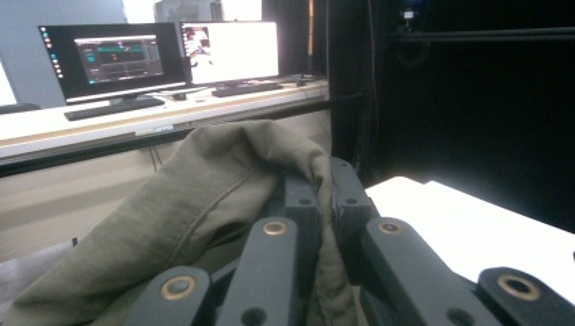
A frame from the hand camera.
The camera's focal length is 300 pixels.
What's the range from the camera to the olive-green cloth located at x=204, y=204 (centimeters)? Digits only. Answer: 10
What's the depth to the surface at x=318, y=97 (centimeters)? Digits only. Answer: 168
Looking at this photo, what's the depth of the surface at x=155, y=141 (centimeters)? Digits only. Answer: 102
